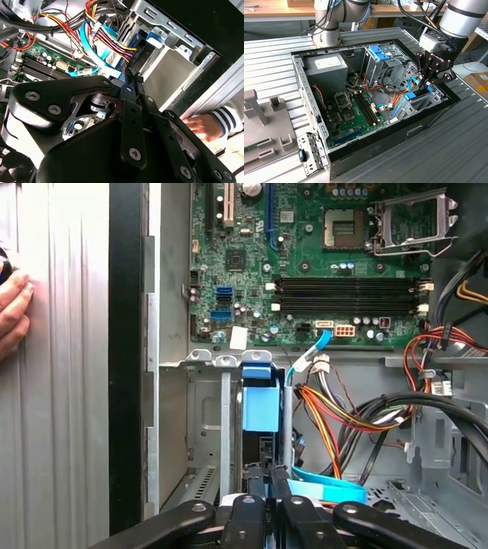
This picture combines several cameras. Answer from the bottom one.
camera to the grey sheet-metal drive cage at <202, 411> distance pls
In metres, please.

0.345 metres

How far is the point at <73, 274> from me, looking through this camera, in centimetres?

35.4 centimetres

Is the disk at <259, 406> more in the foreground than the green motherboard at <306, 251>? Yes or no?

Yes

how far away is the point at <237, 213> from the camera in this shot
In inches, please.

12.6 inches

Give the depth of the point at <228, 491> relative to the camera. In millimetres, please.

188 millimetres

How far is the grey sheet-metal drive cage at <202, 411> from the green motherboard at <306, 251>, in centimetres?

20.7 centimetres

